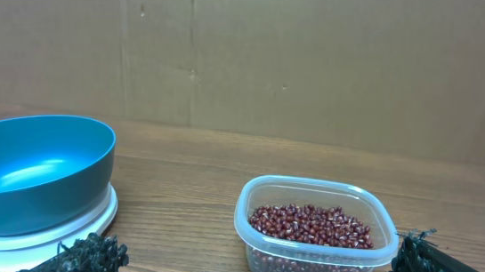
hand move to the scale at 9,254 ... left: 232 millimetres; down: 131 millimetres; forward: 125 millimetres
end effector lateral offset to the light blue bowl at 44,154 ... left: 272 millimetres
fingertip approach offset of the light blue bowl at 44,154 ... 250 millimetres
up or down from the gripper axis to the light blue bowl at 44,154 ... down
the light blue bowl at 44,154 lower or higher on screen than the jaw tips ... higher
